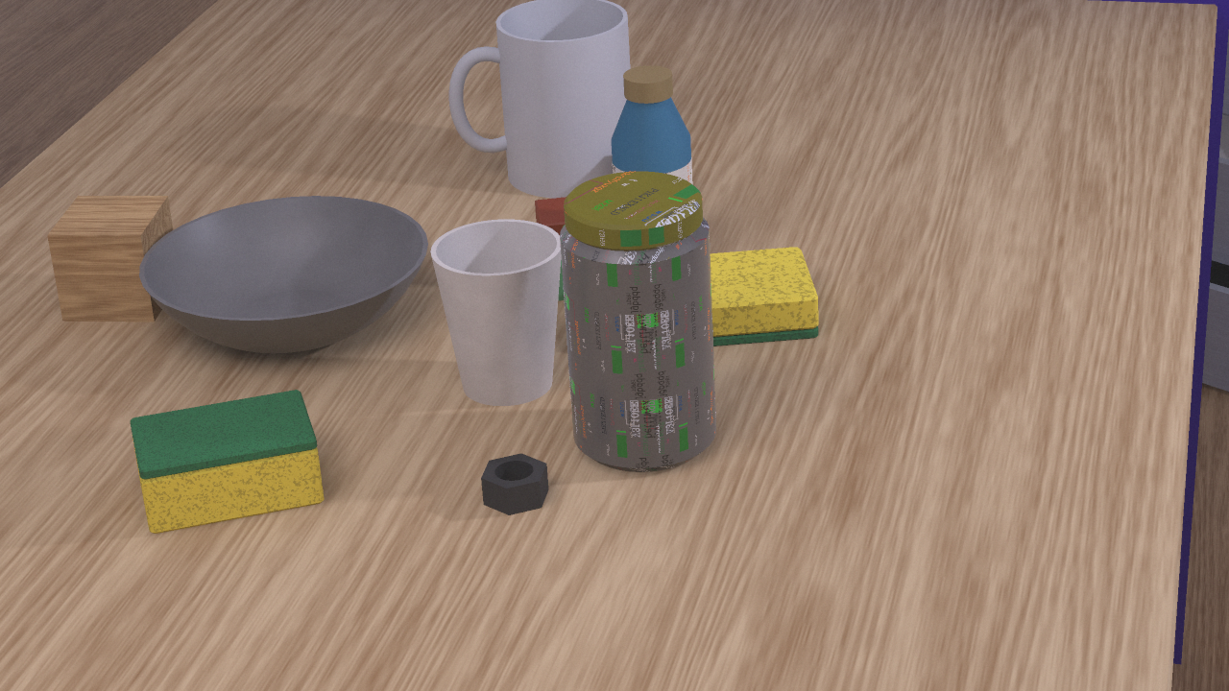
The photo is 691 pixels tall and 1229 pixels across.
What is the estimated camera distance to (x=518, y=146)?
5.273 feet

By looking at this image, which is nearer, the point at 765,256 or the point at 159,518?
the point at 159,518

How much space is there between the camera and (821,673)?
1.105 metres

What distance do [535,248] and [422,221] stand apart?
0.793 ft

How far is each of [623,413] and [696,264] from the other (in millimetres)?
91

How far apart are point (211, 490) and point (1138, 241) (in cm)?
62.6

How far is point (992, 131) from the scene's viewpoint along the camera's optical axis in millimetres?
1673

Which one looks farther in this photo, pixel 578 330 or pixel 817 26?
pixel 817 26

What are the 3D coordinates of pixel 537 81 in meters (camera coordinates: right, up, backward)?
(-0.052, 0.178, -1.572)

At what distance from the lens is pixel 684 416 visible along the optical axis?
49.69 inches

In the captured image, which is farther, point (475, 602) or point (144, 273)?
point (144, 273)

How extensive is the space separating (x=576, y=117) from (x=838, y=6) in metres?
0.422

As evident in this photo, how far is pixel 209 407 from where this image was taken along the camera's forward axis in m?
1.284

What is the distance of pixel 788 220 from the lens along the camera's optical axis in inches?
61.34

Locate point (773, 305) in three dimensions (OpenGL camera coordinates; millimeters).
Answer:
(95, 24, -1393)

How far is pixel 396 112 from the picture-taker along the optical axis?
5.791 feet

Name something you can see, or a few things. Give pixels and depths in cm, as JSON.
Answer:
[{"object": "jar", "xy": [638, 321], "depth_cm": 122.8}, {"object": "nut", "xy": [515, 484], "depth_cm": 124.0}]

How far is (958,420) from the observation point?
131.0cm
